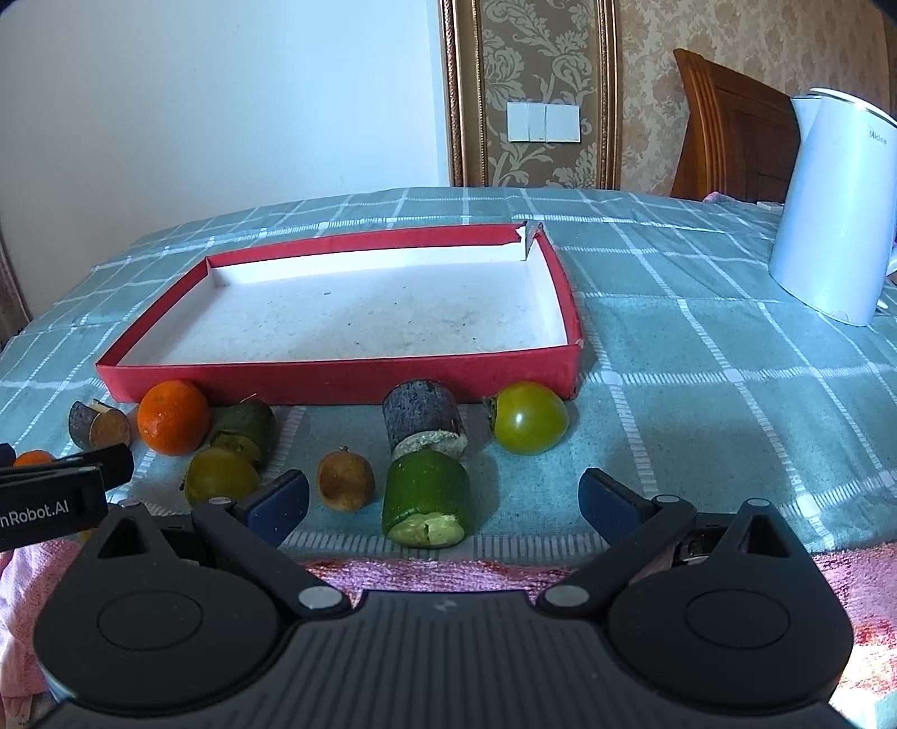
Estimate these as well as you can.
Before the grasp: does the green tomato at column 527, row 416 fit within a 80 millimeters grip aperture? yes
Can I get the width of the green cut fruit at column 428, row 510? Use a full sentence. The span of the green cut fruit at column 428, row 510 from edge to edge is 32 millimeters.
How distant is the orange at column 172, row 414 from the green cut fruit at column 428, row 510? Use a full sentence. The vector from the green cut fruit at column 428, row 510 to the orange at column 172, row 414 has a length of 144 millimeters.
